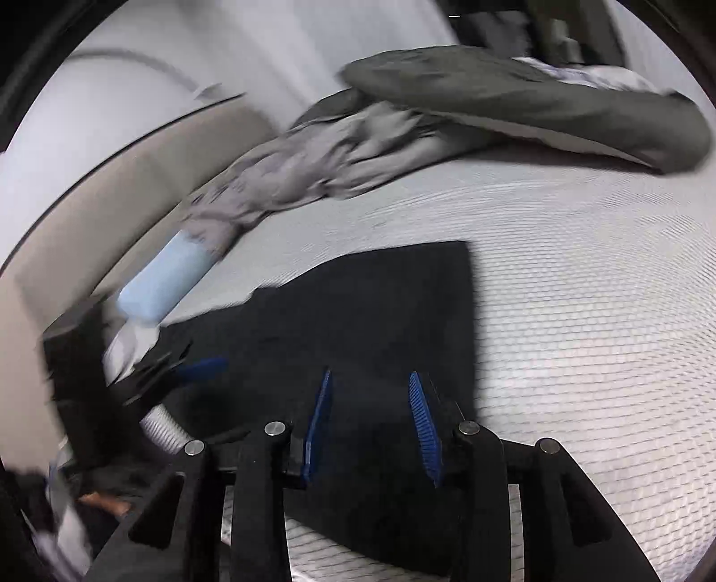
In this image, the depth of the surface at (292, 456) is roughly seven centimetres.
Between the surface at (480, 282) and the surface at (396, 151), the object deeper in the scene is the surface at (396, 151).
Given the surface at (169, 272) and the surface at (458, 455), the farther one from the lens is the surface at (169, 272).
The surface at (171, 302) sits eighty-one centimetres from the camera.
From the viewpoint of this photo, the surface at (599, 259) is twenty-two centimetres away.
